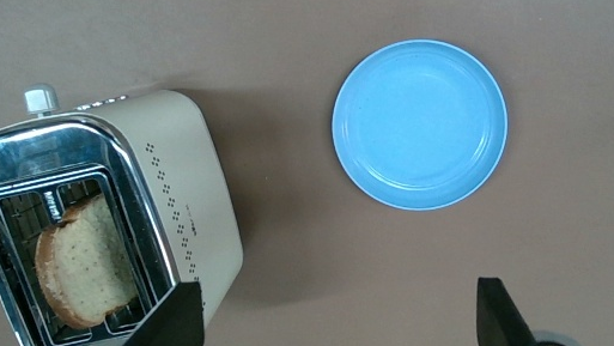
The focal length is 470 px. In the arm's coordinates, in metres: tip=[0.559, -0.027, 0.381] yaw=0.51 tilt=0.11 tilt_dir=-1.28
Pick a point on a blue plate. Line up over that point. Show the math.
Blue plate: at (420, 109)
Spot straight below the gripper: (371, 105)
Gap right in the image ≈ 0.058 m
Gap up in the image ≈ -0.006 m
Image right, in the arm's axes = (cos(yaw), sin(yaw)) = (cos(0.51), sin(0.51)) = (0.873, 0.488)
Image up, in the arm's axes = (-sin(yaw), cos(yaw)) = (-0.488, 0.873)
Move = gap right * image right + gap up * image up = 0.058 * (0.873, 0.488) + (-0.006) * (-0.488, 0.873) = (0.054, 0.023) m
New position = tip + move = (0.559, -0.027) + (0.054, 0.023) = (0.613, -0.004) m
Length of the move = sqrt(0.054^2 + 0.023^2) = 0.059 m
Already lined up (within 0.02 m)? 0.059 >= 0.02, so no
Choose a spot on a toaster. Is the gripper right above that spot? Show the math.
Toaster: at (141, 151)
Spot straight below the gripper: (371, 105)
Gap right in the image ≈ -0.191 m
Gap up in the image ≈ -0.009 m
Image right, in the arm's axes = (cos(yaw), sin(yaw)) = (cos(0.51), sin(0.51)) = (0.873, 0.488)
Image up, in the arm's axes = (-sin(yaw), cos(yaw)) = (-0.488, 0.873)
Move = gap right * image right + gap up * image up = -0.191 * (0.873, 0.488) + (-0.009) * (-0.488, 0.873) = (-0.162, -0.101) m
New position = tip + move = (0.559, -0.027) + (-0.162, -0.101) = (0.397, -0.128) m
Length of the move = sqrt((-0.162)^2 + (-0.101)^2) = 0.191 m
Lined up (within 0.02 m)? 0.191 >= 0.02, so no
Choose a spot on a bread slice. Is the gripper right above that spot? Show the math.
Bread slice: at (83, 263)
Spot straight below the gripper: (371, 105)
Gap right in the image ≈ -0.229 m
Gap up in the image ≈ -0.091 m
Image right, in the arm's axes = (cos(yaw), sin(yaw)) = (cos(0.51), sin(0.51)) = (0.873, 0.488)
Image up, in the arm's axes = (-sin(yaw), cos(yaw)) = (-0.488, 0.873)
Move = gap right * image right + gap up * image up = -0.229 * (0.873, 0.488) + (-0.091) * (-0.488, 0.873) = (-0.156, -0.191) m
New position = tip + move = (0.559, -0.027) + (-0.156, -0.191) = (0.403, -0.218) m
Length of the move = sqrt((-0.156)^2 + (-0.191)^2) = 0.247 m
Lined up (within 0.02 m)? 0.247 >= 0.02, so no
